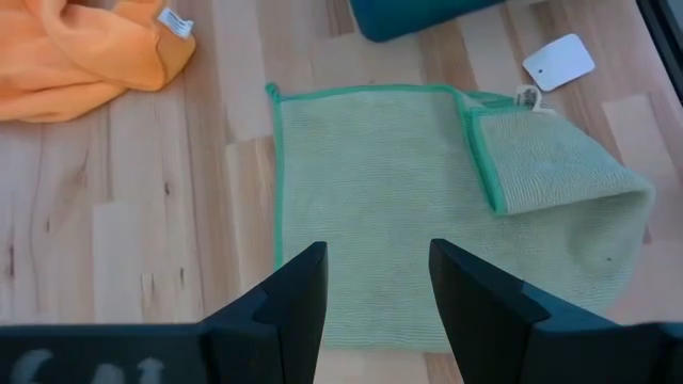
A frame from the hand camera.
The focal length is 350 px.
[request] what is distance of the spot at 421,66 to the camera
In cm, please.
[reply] 29.6 cm
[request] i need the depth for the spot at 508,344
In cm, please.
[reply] 6.4 cm
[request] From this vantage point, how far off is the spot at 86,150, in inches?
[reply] 12.7 in
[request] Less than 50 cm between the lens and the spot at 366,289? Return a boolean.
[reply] True
